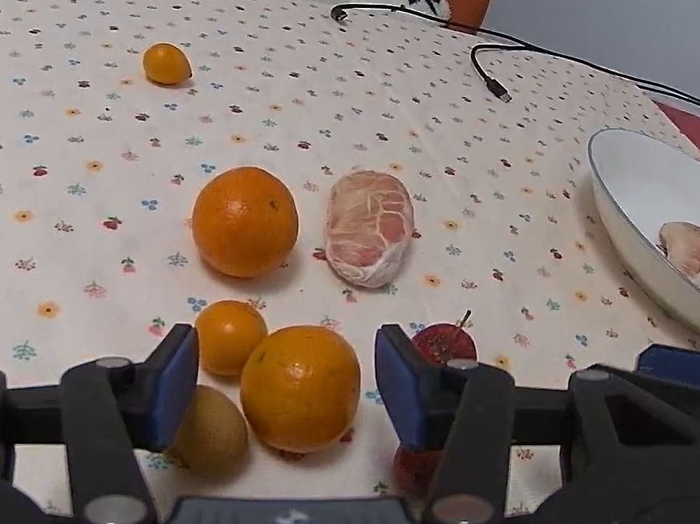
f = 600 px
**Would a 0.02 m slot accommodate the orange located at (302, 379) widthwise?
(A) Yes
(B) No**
(B) No

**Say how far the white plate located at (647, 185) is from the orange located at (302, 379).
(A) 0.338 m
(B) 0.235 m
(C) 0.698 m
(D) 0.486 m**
(A) 0.338 m

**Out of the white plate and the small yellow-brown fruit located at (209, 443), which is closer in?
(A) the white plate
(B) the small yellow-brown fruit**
(B) the small yellow-brown fruit

